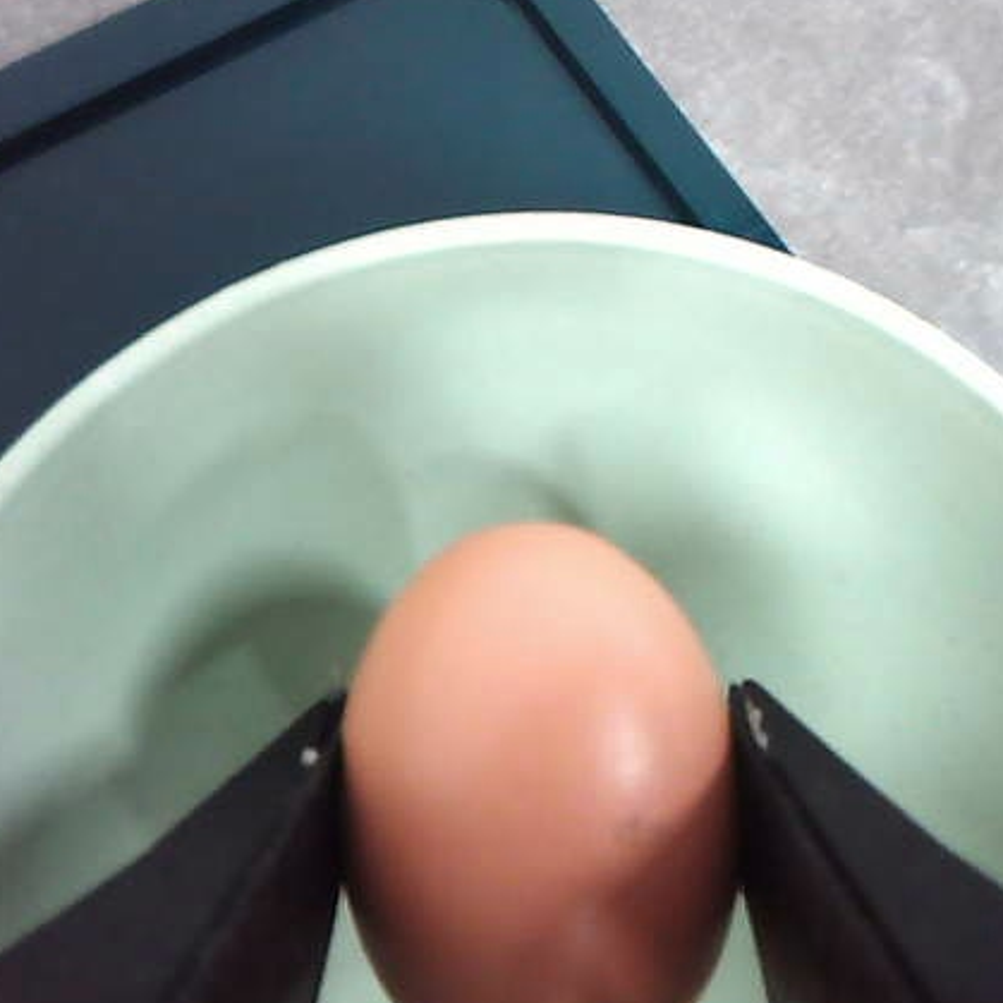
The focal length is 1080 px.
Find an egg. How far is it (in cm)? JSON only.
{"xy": [544, 836], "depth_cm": 9.8}
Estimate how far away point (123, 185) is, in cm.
17.7
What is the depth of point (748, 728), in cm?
11.6
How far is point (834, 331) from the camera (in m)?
0.121
